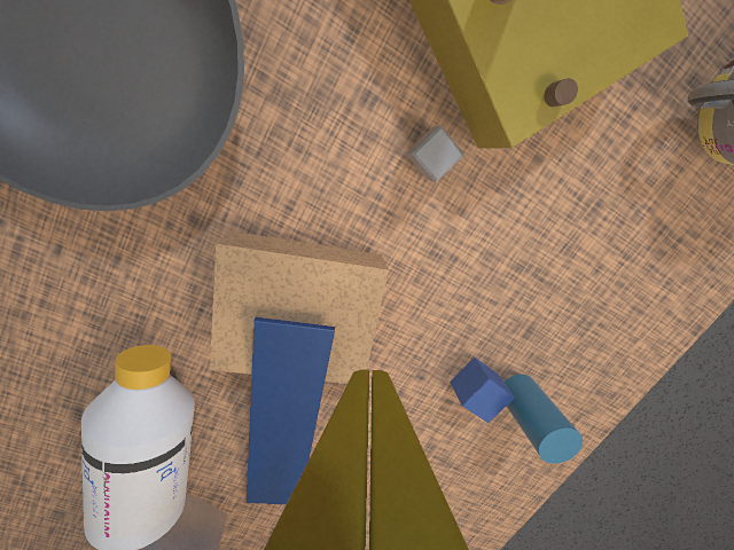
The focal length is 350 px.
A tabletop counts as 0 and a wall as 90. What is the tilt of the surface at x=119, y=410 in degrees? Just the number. 37
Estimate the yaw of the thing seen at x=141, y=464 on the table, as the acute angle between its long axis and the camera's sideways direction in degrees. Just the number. 77
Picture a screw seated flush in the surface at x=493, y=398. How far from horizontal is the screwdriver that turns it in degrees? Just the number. 90
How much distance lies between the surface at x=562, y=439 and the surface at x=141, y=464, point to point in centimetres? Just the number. 28
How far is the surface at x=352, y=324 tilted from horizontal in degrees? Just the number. 0
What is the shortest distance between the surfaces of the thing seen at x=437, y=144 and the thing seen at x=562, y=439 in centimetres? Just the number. 18
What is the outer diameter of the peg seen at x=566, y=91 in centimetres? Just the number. 1
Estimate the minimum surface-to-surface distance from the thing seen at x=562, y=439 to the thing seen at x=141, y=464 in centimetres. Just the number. 24
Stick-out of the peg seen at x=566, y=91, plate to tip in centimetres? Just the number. 1
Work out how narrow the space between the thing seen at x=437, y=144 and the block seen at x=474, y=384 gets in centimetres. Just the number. 15
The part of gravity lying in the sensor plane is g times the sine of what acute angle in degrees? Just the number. 20
